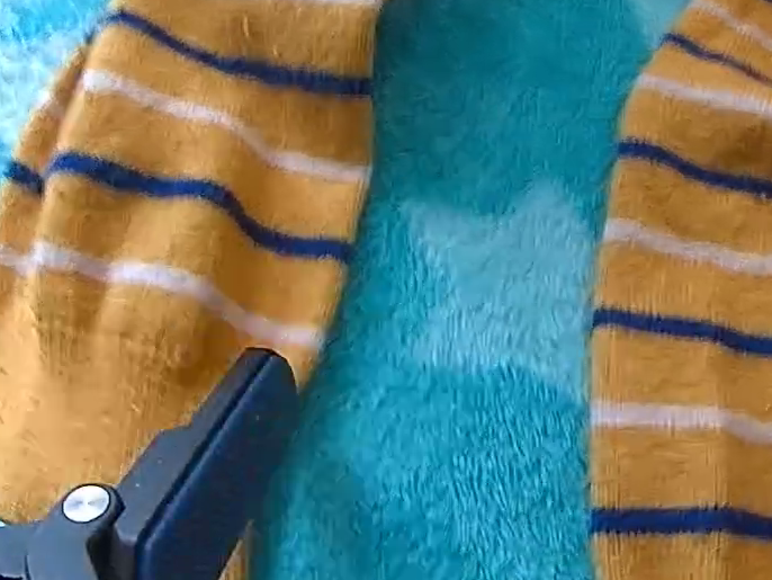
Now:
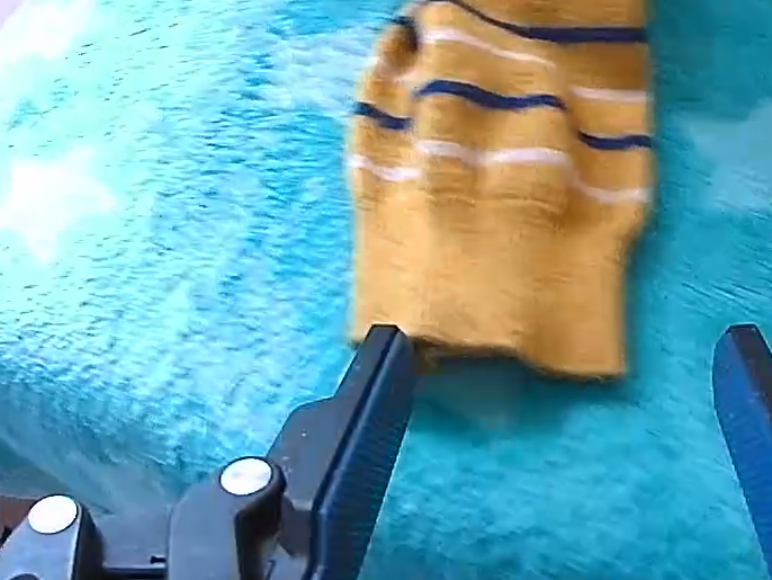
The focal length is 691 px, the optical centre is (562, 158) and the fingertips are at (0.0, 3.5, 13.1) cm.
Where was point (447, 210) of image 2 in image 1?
[51, 344]
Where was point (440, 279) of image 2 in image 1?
[29, 444]
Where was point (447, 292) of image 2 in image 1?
[33, 463]
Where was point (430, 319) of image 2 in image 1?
[9, 497]
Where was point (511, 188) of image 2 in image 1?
[127, 323]
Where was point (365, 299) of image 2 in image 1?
out of view
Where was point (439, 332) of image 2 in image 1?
[16, 516]
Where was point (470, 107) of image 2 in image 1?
[103, 195]
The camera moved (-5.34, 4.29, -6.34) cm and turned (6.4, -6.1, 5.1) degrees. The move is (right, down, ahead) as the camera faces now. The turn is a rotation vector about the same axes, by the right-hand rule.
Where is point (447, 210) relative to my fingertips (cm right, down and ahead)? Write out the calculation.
Match in image 1: (51, 344)
Lens distortion: too large to triangulate
Depth by eye ≈ 17.0 cm
Right of the camera = (x − centre x) × depth / focal length = (447 − 562) × 17.0 / 691 = -2.8 cm
Down from the camera = (y − centre y) × depth / focal length = (210 − 158) × 17.0 / 691 = 1.3 cm
From the fingertips = (right, down, depth) − fingertips = (-2.8, 1.3, 17.0) − (0.0, 3.5, 13.1) = (-2.8, -2.2, 3.9) cm
Would the fingertips close on that exact spot? no
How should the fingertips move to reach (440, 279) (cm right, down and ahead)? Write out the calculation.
Match in image 1: (29, 444)
Lens distortion: too large to triangulate
Depth by eye ≈ 15.6 cm
Right of the camera = (x − centre x) × depth / focal length = (440 − 562) × 15.6 / 691 = -2.8 cm
Down from the camera = (y − centre y) × depth / focal length = (279 − 158) × 15.6 / 691 = 2.7 cm
From the fingertips = (right, down, depth) − fingertips = (-2.8, 2.7, 15.6) − (0.0, 3.5, 13.1) = (-2.8, -0.8, 2.5) cm
Would the fingertips close on that exact spot? no
